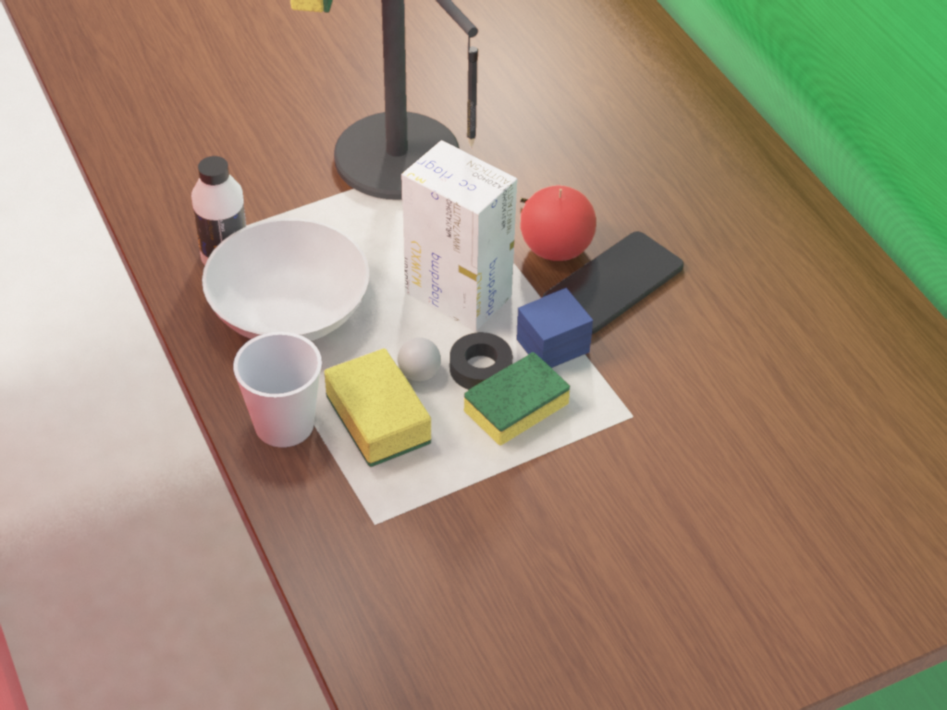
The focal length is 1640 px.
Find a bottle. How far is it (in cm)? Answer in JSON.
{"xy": [216, 205], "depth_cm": 163.5}
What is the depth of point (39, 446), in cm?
272.7
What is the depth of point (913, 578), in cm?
145.6
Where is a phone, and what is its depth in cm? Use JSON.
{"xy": [621, 277], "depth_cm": 169.0}
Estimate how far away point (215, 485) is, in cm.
267.7
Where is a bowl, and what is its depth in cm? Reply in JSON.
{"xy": [286, 278], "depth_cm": 168.7}
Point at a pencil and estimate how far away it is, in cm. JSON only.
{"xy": [472, 94], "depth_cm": 156.8}
